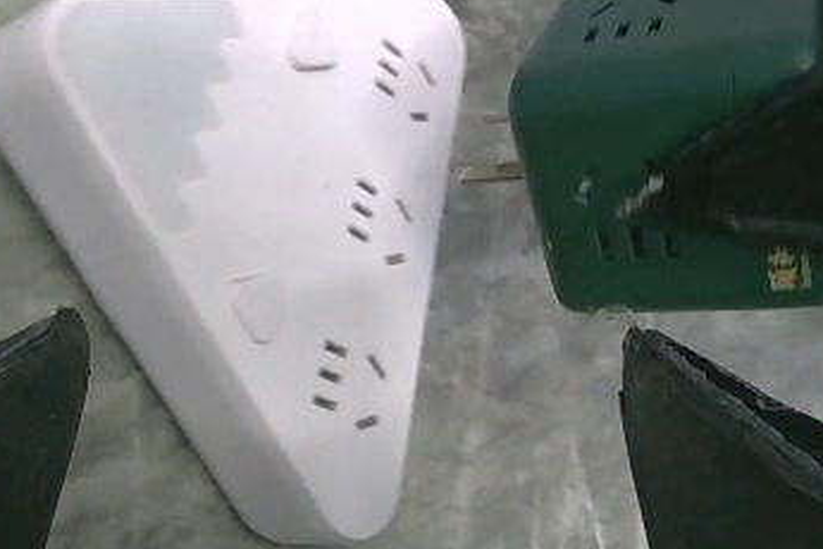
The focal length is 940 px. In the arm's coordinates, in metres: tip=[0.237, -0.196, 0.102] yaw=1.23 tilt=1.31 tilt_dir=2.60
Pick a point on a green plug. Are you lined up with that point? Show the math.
Green plug: at (638, 70)
Going straight down, the gripper lands at: (195, 392)
Error right in the image ≈ 0.040 m
Error up in the image ≈ 0.050 m
Image right, in the arm's axes = (cos(yaw), sin(yaw)) = (cos(1.23), sin(1.23)) = (0.334, 0.942)
Image up, in the arm's axes = (-sin(yaw), cos(yaw)) = (-0.942, 0.334)
Move = error right × image right + error up × image up = 0.040 × (0.334, 0.942) + 0.050 × (-0.942, 0.334) = (-0.034, 0.054) m
New position = tip + move = (0.237, -0.196) + (-0.034, 0.054) = (0.203, -0.142) m
Length of the move = √((-0.034)² + 0.054²) = 0.064 m
Lined up (within 0.02 m)? 0.064 ≥ 0.02, so no
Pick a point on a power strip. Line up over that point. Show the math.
Power strip: at (230, 156)
Going straight down, the gripper lands at: (195, 392)
Error right in the image ≈ -0.001 m
Error up in the image ≈ 0.048 m
Image right, in the arm's axes = (cos(yaw), sin(yaw)) = (cos(1.23), sin(1.23)) = (0.334, 0.942)
Image up, in the arm's axes = (-sin(yaw), cos(yaw)) = (-0.942, 0.334)
Move = error right × image right + error up × image up = -0.001 × (0.334, 0.942) + 0.048 × (-0.942, 0.334) = (-0.046, 0.015) m
New position = tip + move = (0.237, -0.196) + (-0.046, 0.015) = (0.191, -0.181) m
Length of the move = √((-0.046)² + 0.015²) = 0.048 m
Lined up before moving (within 0.02 m)? 0.048 ≥ 0.02, so no
